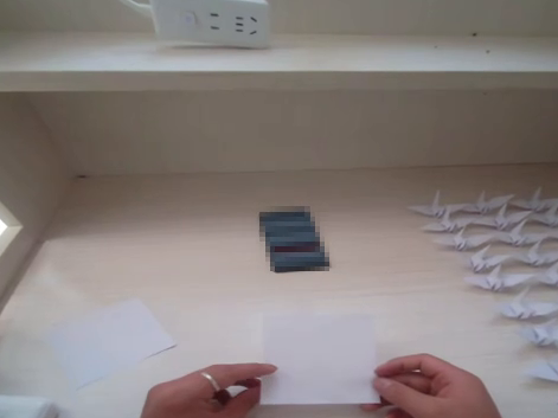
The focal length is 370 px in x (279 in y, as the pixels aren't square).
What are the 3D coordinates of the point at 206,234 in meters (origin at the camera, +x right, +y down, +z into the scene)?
(-0.099, 0.052, 0.536)

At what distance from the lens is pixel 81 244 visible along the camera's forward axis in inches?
20.26

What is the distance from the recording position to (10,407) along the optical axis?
10.56 inches

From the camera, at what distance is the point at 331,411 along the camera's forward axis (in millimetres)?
258

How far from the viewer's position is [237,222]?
1.881 feet

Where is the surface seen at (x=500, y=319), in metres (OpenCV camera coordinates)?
(0.248, 0.160, 0.370)

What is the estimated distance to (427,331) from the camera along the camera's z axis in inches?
14.21

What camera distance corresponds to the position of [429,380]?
0.258 metres

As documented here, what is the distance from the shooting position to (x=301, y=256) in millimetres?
472

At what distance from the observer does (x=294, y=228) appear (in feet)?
1.701

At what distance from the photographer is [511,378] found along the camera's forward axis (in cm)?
29.6
